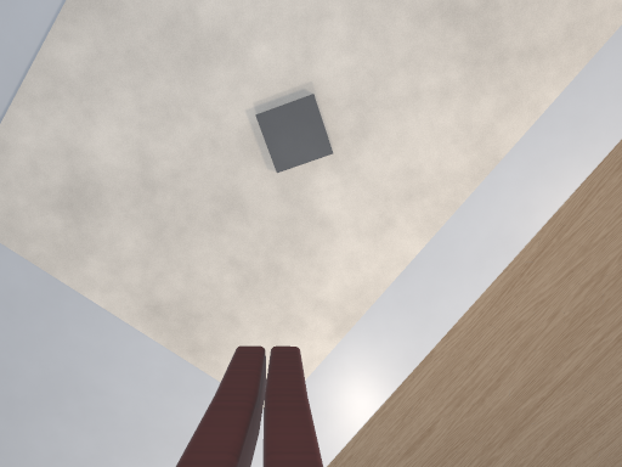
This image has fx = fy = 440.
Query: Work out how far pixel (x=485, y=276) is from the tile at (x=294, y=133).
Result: 7.8 inches
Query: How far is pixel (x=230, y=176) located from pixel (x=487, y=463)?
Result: 49.1 inches
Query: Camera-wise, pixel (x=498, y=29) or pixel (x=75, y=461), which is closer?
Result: pixel (x=498, y=29)
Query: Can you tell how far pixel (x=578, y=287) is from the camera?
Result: 41.8 inches
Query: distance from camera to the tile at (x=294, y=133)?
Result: 12.9 inches
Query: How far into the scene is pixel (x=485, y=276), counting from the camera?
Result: 14.5 inches
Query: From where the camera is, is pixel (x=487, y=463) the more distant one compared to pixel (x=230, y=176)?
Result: yes
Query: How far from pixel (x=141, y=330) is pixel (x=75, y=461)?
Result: 6.6 inches
